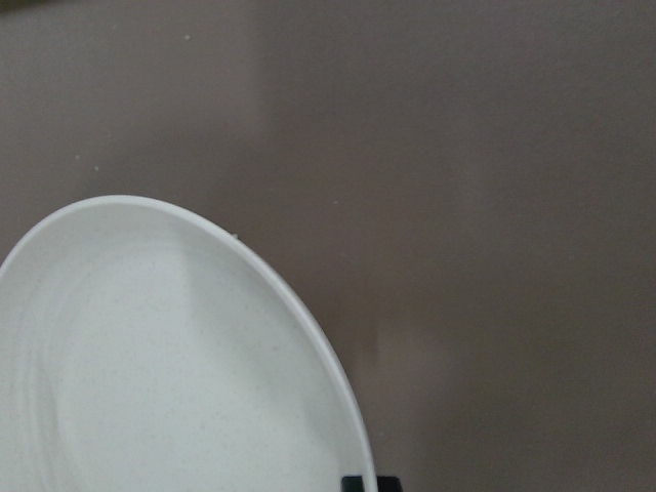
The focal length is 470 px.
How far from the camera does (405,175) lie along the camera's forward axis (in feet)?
0.676

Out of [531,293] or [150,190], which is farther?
[150,190]

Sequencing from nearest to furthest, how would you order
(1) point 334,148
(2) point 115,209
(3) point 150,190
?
(2) point 115,209 → (1) point 334,148 → (3) point 150,190

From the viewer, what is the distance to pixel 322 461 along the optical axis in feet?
0.568

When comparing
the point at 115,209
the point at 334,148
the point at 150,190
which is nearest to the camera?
the point at 115,209

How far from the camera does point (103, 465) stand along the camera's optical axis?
21.7 centimetres

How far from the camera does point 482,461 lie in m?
0.211

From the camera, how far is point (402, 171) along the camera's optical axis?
20.6 centimetres

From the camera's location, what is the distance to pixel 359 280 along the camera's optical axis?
8.64 inches

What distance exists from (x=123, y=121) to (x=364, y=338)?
167 mm

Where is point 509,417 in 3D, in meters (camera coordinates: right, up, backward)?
(0.079, -0.075, -0.205)

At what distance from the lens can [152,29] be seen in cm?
23.9

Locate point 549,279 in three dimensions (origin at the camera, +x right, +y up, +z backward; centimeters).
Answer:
(9.1, -1.4, -19.3)

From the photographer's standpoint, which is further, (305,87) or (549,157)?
(305,87)

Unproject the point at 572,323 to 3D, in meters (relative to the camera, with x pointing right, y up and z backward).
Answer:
(0.098, -0.032, -0.190)

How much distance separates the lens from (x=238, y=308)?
0.184m

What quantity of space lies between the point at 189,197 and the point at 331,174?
0.253 ft

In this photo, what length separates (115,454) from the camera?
0.213 m

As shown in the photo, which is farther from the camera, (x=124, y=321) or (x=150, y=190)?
(x=150, y=190)

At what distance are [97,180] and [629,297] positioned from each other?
0.852 feet

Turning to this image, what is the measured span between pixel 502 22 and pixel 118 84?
188mm

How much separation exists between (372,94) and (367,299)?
9.2 centimetres

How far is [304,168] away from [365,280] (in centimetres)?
5.9
